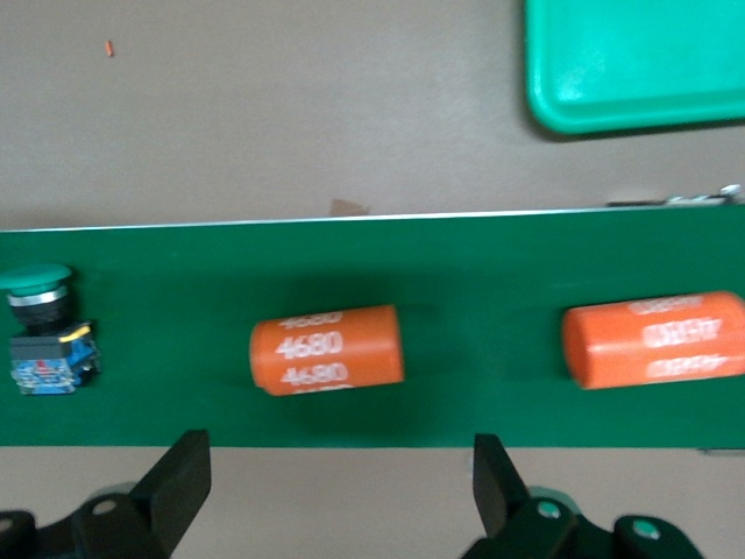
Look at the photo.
Would the orange cylinder at (340,349) have to shift right in the image to move horizontally toward the green-capped button at (32,280)?
No
If I tell someone standing where the camera is to look right of the green-capped button at (32,280) to find the orange cylinder at (340,349), is that correct advice?
Yes
